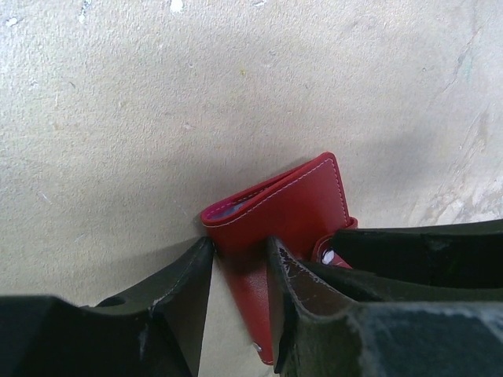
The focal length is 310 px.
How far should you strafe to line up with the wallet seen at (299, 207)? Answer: 3 centimeters right
